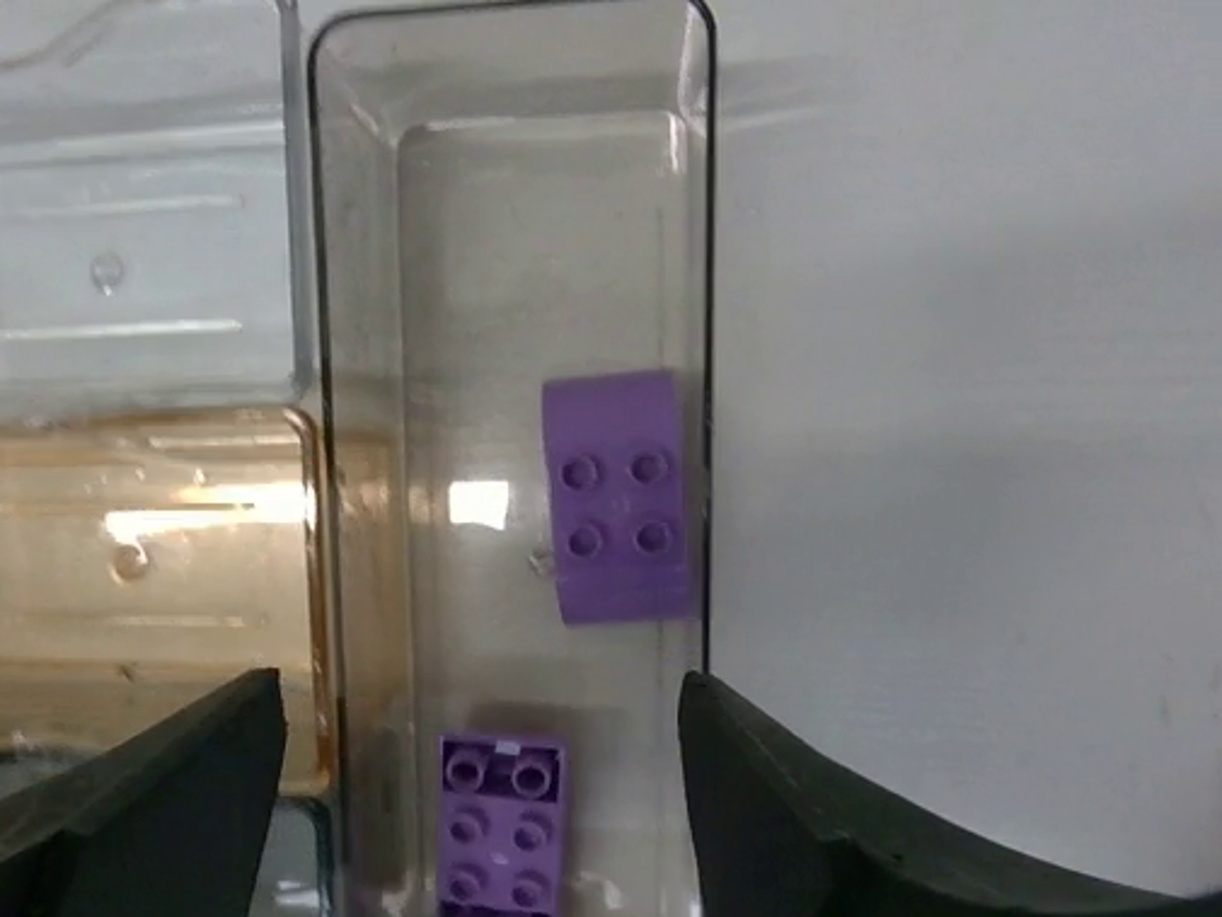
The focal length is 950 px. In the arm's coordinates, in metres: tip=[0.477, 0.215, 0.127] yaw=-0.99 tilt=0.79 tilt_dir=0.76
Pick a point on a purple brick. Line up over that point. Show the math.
Purple brick: pixel (608, 424)
Spot straight below the gripper: (557, 617)
Offset right in the picture ≈ 0.013 m
Offset up in the picture ≈ 0.047 m
Picture right, in the arm's axes = (cos(yaw), sin(yaw)) = (cos(-0.99), sin(-0.99)) = (0.549, -0.836)
Picture up, in the arm's axes = (-sin(yaw), cos(yaw)) = (0.836, 0.549)
Move = offset right × picture right + offset up × picture up = 0.013 × (0.549, -0.836) + 0.047 × (0.836, 0.549) = (0.046, 0.015) m
Target = tip + move = (0.477, 0.215) + (0.046, 0.015) = (0.523, 0.230) m
Length of the move = √(0.046² + 0.015²) = 0.048 m
Already lined up (within 0.02 m)? 0.048 ≥ 0.02, so no
